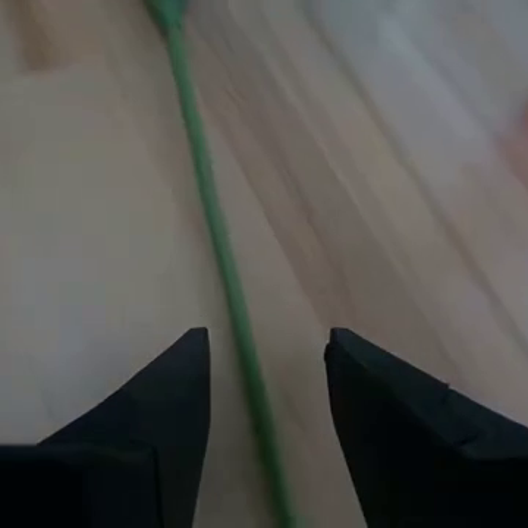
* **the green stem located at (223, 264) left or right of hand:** left
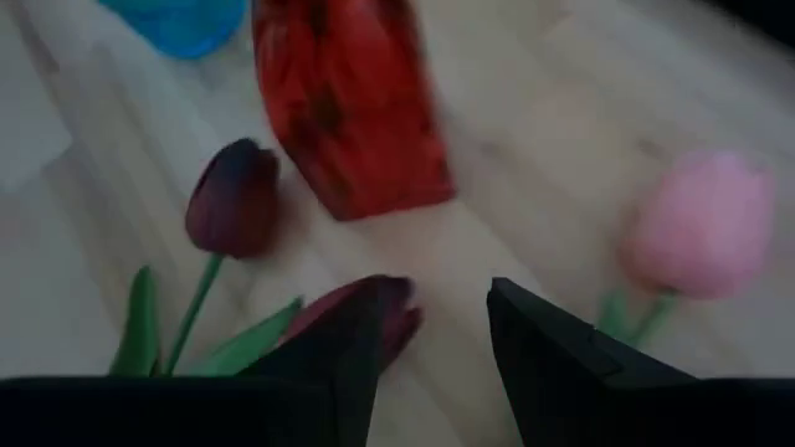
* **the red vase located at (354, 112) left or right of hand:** left
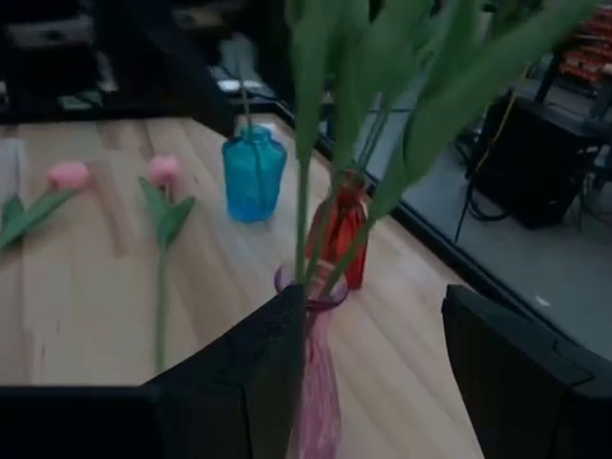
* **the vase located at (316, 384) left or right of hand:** left
